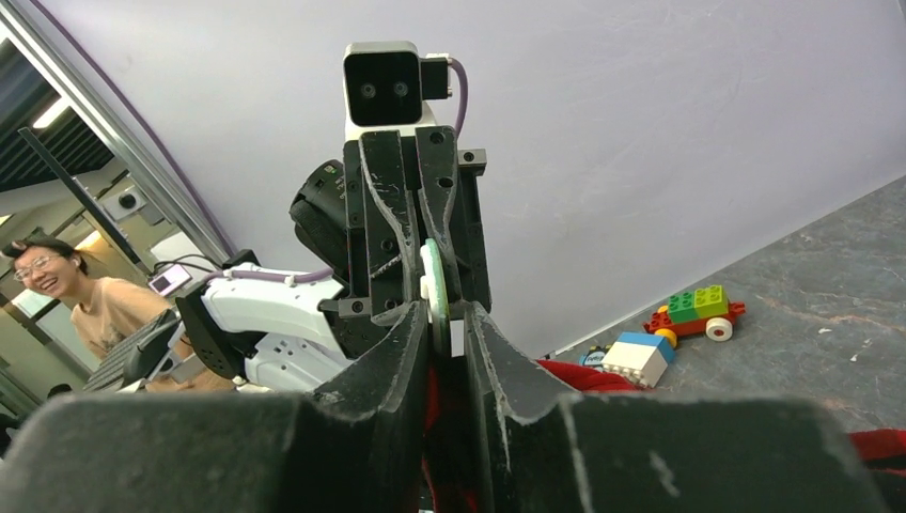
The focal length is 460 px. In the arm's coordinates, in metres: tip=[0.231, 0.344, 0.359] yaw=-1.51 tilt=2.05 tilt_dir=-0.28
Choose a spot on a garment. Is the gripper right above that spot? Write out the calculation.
Garment: at (878, 444)
Where the gripper would land: (445, 309)
Gap right in the image ≈ 0.178 m
Gap up in the image ≈ 0.152 m, after correcting for the viewing angle (in raw pixels, the point is below the landing spot)
Image right, in the arm's axes = (cos(yaw), sin(yaw)) = (cos(-1.51), sin(-1.51)) = (0.061, -0.998)
Image up, in the arm's axes = (-sin(yaw), cos(yaw)) = (0.998, 0.061)
Move = gap right × image right + gap up × image up = 0.178 × (0.061, -0.998) + 0.152 × (0.998, 0.061) = (0.163, -0.168) m
Goal = tip + move = (0.231, 0.344) + (0.163, -0.168) = (0.394, 0.176) m
Distance to move = √(0.163² + (-0.168)²) = 0.234 m
Lined up (within 0.02 m)? 0.234 ≥ 0.02, so no
